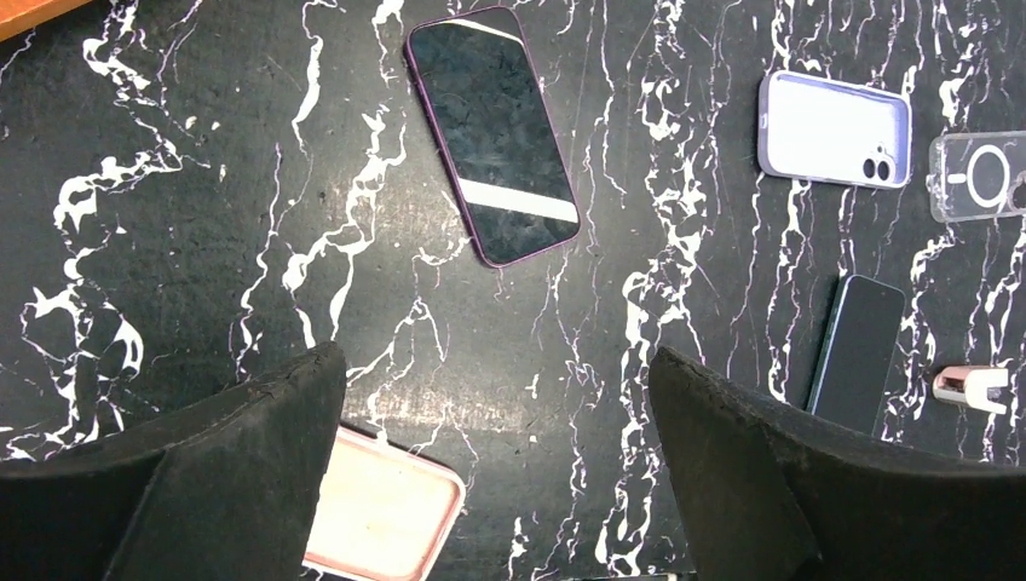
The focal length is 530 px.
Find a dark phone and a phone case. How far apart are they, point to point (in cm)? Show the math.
Dark phone: pixel (866, 314), depth ≈ 42.2 cm
Phone case: pixel (978, 160), depth ≈ 46.7 cm
Difference in the image plane ≈ 19.1 cm
Depth difference = 46.7 − 42.2 = 4.5 cm
Straight-line distance = √(difference in the image plane² + depth difference²) = √(19.1² + 4.5²) = 19.6 cm
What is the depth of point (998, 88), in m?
0.473
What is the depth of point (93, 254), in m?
0.257
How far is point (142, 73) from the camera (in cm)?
26.0
